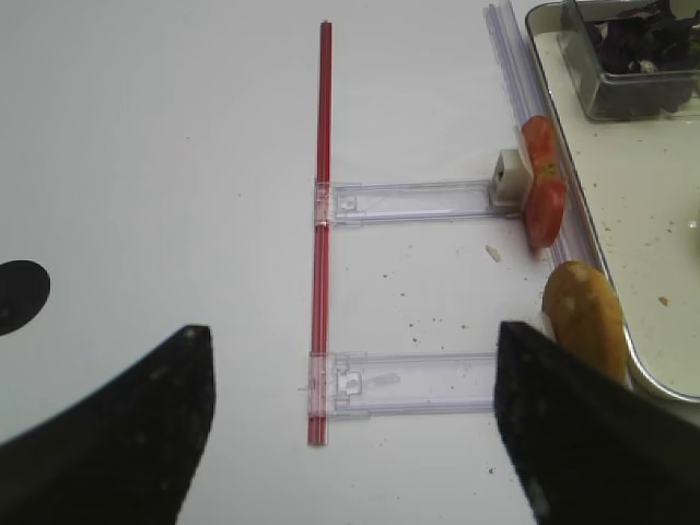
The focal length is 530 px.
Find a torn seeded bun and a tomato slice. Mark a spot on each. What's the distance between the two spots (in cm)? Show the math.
Torn seeded bun: pixel (580, 301), depth ≈ 27.9 cm
Tomato slice: pixel (548, 196), depth ≈ 33.7 cm
Difference in the image plane ≈ 5.9 cm
Depth difference = 33.7 − 27.9 = 5.8 cm
Total distance = √(difference in the image plane² + depth difference²) = √(5.9² + 5.8²) = 8.3 cm
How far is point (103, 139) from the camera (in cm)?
44.8
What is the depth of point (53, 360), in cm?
34.5
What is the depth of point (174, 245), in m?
0.39
